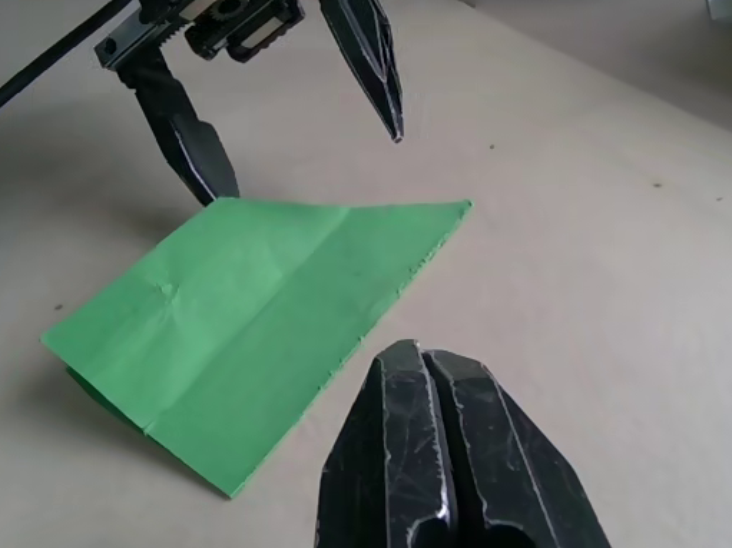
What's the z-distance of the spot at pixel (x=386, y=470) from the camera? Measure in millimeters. 61 mm.
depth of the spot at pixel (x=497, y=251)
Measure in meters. 0.207 m.
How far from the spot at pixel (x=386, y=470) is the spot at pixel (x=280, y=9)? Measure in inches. 7.6 in.
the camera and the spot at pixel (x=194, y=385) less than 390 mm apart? Yes.
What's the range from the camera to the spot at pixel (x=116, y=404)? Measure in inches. 6.3 in.
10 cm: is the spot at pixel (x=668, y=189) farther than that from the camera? Yes.
